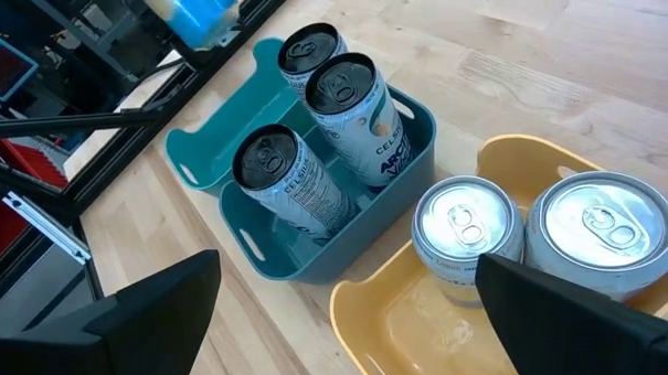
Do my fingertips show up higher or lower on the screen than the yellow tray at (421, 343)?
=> higher
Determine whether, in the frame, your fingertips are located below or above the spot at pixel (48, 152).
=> below
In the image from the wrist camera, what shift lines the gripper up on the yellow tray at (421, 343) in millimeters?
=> right by 78 and down by 163
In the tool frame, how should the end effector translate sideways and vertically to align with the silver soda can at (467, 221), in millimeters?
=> right by 78 and down by 29
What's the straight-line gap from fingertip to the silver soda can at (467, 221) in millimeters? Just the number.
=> 127
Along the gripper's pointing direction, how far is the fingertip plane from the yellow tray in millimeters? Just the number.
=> 144
